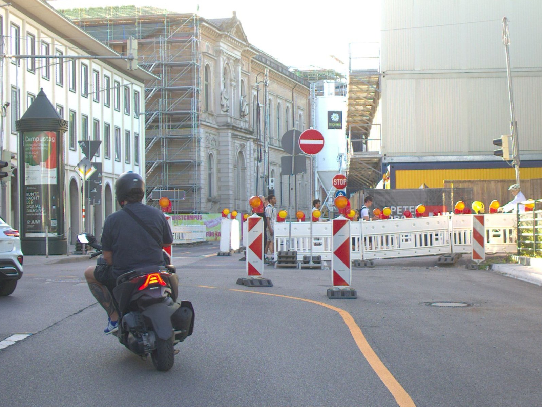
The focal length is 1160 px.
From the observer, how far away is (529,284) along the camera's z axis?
20.5 metres

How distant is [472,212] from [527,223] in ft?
4.34

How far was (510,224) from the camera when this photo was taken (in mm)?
27634

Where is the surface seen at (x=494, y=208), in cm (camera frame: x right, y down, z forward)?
(513, 11, 2658)

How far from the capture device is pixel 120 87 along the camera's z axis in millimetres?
66722

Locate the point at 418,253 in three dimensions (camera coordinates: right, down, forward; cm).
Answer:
(355, 119, 2801)

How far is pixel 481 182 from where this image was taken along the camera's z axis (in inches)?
1261

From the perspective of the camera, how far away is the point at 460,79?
3960cm

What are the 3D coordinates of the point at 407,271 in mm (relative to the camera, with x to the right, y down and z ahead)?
(2929, 1448, 24961)

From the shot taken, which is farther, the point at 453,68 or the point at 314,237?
the point at 453,68

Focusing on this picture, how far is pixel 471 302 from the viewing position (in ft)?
55.1

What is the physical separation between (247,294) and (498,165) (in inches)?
797

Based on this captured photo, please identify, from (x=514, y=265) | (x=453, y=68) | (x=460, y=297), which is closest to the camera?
(x=460, y=297)

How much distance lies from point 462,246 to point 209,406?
66.5 ft

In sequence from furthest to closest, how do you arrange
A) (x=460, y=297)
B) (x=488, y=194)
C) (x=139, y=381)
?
1. (x=488, y=194)
2. (x=460, y=297)
3. (x=139, y=381)

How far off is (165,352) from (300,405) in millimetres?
1631

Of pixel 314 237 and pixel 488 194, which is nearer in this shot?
pixel 314 237

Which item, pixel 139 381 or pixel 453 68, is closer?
pixel 139 381

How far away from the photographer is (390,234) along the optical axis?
91.7ft

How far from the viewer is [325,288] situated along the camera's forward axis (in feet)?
64.7

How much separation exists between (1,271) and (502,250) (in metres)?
14.6

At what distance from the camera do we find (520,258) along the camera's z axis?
87.9 feet

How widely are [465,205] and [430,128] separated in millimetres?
8001
